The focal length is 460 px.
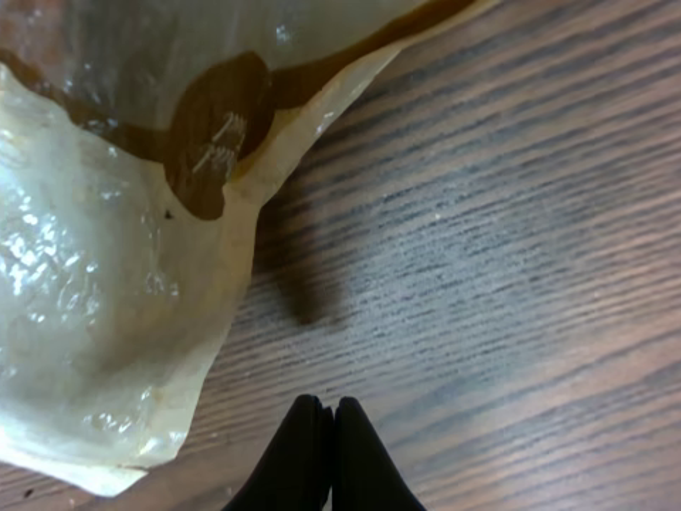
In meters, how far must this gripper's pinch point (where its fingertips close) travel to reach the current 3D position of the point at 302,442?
0.024

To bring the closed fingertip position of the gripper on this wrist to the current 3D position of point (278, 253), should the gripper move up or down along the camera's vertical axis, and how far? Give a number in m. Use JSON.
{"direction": "up", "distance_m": 0.034}

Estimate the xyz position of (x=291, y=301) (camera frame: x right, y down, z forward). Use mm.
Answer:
(-11, 10, 104)

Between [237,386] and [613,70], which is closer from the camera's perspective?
[613,70]

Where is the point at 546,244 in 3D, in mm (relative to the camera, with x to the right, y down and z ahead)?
(43, -2, 98)

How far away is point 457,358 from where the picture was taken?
0.114m

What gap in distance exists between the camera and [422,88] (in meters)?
0.081

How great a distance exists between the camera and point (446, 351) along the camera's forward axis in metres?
0.113

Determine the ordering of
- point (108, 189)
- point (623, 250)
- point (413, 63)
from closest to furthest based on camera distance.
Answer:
point (108, 189) → point (413, 63) → point (623, 250)

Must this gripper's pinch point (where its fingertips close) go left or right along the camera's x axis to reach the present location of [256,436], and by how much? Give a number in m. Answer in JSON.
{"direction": "left", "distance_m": 0.019}

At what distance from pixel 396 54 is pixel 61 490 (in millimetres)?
157

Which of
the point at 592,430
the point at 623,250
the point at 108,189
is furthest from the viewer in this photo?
the point at 592,430

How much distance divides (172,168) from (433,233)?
0.056m

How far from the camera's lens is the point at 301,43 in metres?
0.076

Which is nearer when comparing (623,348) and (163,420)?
(163,420)

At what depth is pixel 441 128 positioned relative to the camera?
3.32 inches

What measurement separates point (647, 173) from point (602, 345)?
1.75 inches

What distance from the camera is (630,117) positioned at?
8.4cm

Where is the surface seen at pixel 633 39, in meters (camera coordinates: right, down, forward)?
(0.048, -0.036, 0.078)

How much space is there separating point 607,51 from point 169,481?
154 mm

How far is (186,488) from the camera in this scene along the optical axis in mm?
141

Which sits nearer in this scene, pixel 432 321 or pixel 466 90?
pixel 466 90

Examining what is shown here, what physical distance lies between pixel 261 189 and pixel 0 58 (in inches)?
1.58

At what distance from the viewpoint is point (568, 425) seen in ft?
0.422

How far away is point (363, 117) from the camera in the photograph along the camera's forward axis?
0.083 meters

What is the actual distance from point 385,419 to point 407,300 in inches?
1.59

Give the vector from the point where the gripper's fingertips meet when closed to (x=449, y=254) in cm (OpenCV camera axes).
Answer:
(2.7, -3.4, 0.3)
